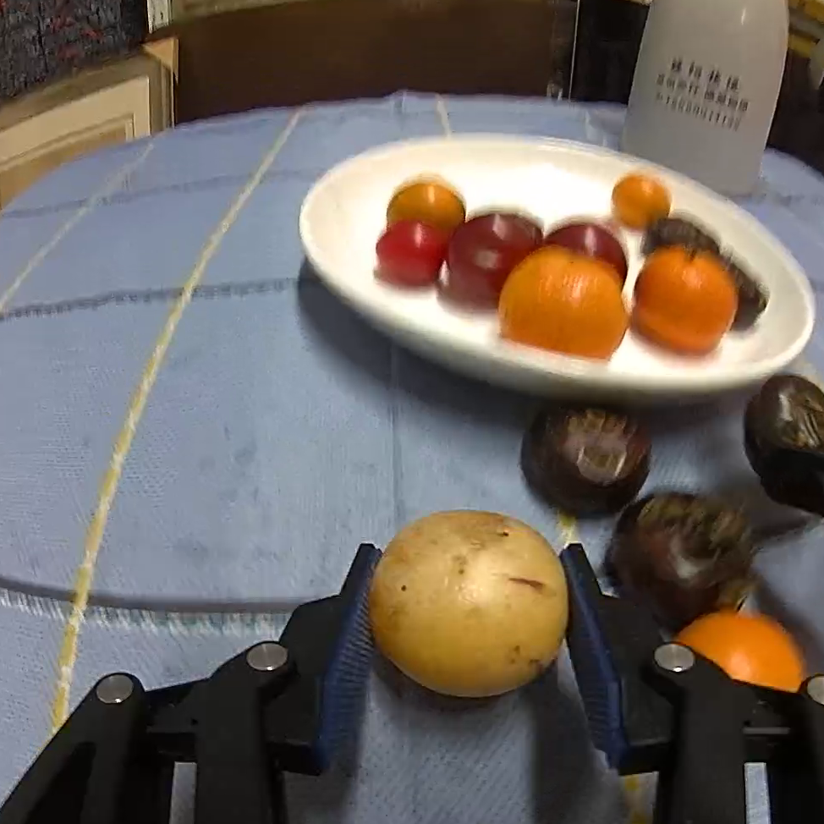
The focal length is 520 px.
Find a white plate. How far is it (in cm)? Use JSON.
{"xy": [553, 181], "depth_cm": 32.0}
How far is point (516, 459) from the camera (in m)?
0.176
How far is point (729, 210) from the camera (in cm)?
27.9
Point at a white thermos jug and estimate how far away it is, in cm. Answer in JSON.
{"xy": [713, 47], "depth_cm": 30.6}
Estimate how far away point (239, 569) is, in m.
0.140
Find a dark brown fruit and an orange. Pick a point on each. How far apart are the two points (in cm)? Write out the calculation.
Dark brown fruit: pixel (586, 459), depth ≈ 15.1 cm
Orange: pixel (563, 303), depth ≈ 16.6 cm
Difference across the image ≈ 5.1 cm
Depth difference = 16.6 − 15.1 = 1.5 cm
Straight-line distance = √(difference across the image² + depth difference²) = √(5.1² + 1.5²) = 5.3 cm
